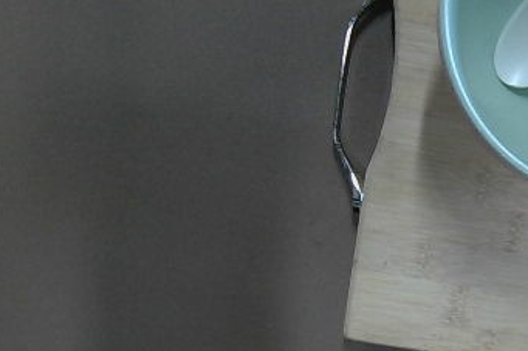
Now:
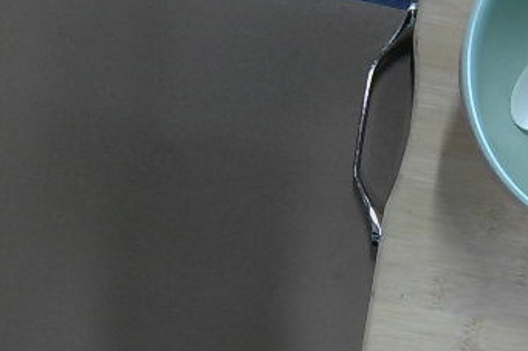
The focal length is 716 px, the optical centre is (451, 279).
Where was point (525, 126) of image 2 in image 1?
[510, 81]
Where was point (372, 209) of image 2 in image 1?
[353, 174]
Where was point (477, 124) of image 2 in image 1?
[458, 79]
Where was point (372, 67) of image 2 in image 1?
[350, 24]
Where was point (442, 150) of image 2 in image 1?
[424, 111]
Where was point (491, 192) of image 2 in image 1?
[477, 154]
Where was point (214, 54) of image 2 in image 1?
[185, 13]
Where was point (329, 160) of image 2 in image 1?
[307, 122]
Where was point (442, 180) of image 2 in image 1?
[425, 142]
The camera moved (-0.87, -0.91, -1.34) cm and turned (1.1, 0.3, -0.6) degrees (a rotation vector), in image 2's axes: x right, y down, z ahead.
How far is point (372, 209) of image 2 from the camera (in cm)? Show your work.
In image 1: (353, 174)
Lens distortion: small
With the camera's turn undone = (353, 174) rotated by (-1.1, -0.3, 0.6) degrees = (350, 187)
Shift in x = 350 - 372 = -22 px
Pixels from centre = 350 - 451 = -101 px
Depth = (focal length × move right - pixels from centre × move ahead) / shift = (716 × (-0.87) - (-101) × (-1.34)) / (-22) = (-622.92 - 135.34) / (-22) = -758.26 / (-22) = 34.5 cm
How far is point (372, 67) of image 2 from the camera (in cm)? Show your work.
In image 1: (350, 24)
Lens distortion: small
With the camera's turn undone = (350, 24) rotated by (-1.1, -0.3, 0.6) degrees = (349, 38)
Shift in y = 38 - 67 = -29 px
Pixels from centre = 38 - 279 = -241 px
Depth = (focal length × move down - pixels from centre × move ahead) / shift = (716 × (-0.91) - (-241) × (-1.34)) / (-29) = (-651.56 - 322.94) / (-29) = -974.5 / (-29) = 33.6 cm
